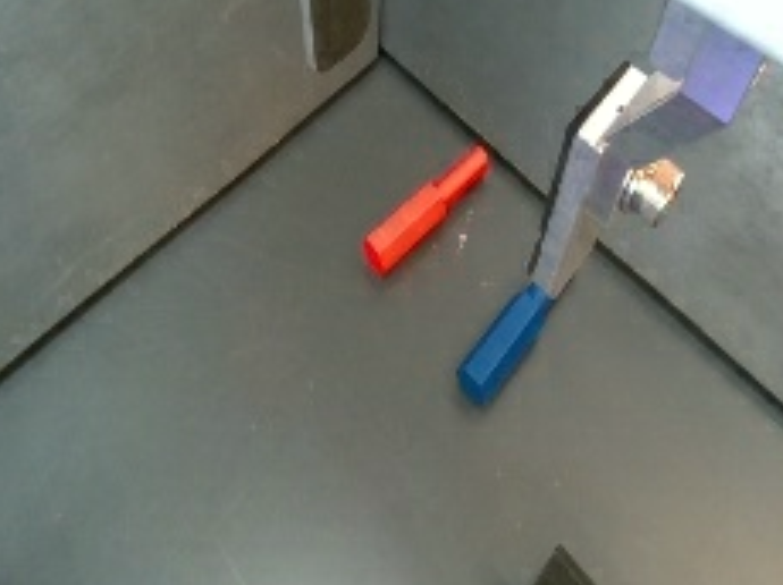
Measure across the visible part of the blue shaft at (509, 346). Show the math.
Actual span ~ 2.4 cm
Edges: (487, 330), (522, 356)
Apparent span = sqrt((522 - 487)**2 + (356 - 330)**2) = 44 px
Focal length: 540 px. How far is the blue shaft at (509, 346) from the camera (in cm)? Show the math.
Depth = focal length * actual span / apparent span = 540 * 2.4 / 44 = 29.5 cm
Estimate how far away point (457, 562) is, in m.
0.269
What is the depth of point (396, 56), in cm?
43.2
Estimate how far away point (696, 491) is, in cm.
28.4
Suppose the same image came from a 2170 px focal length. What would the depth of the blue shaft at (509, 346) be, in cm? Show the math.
Depth = focal length * actual span / apparent span = 2170 * 2.4 / 44 = 118.4 cm
